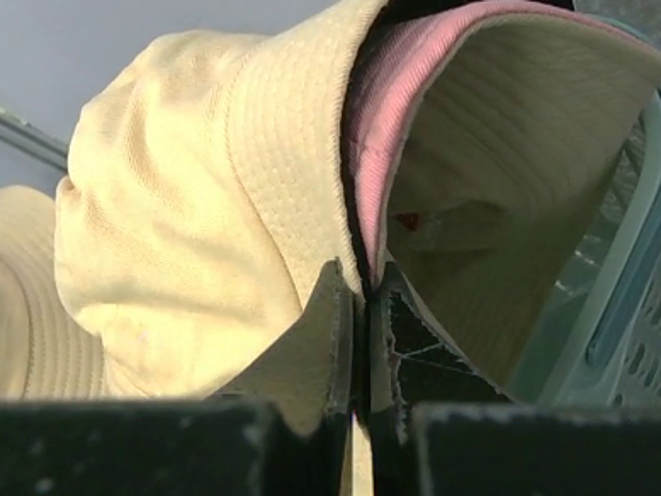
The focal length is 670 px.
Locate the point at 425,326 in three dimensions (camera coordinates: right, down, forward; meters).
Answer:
(0.015, 0.012, 0.104)

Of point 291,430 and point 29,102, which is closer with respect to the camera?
point 291,430

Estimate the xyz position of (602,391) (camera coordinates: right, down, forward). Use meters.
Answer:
(0.098, 0.052, 0.235)

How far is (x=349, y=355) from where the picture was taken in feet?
0.312

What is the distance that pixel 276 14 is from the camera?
24.29 inches

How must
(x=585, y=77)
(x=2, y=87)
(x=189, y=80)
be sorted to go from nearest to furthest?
(x=585, y=77) → (x=189, y=80) → (x=2, y=87)

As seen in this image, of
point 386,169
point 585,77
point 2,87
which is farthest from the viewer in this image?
point 2,87

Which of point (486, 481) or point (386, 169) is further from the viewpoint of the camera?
point (386, 169)

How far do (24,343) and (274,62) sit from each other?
13.00 inches

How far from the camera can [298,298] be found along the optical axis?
16.3cm

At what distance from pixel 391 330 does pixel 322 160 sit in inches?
1.52

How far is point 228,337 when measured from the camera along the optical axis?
7.55 inches

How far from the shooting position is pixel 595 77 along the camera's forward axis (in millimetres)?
163

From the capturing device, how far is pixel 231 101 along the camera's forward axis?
0.158m

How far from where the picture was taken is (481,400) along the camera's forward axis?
3.04 inches

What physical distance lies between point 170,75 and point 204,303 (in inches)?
2.71

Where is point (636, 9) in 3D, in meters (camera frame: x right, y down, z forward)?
(0.213, -0.166, 0.437)

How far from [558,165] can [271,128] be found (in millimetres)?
91

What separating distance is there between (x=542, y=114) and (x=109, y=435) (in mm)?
160

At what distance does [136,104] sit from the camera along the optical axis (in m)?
0.202

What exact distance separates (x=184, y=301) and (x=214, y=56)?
73 mm

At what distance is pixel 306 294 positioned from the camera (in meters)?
0.155

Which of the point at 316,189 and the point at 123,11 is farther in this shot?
the point at 123,11
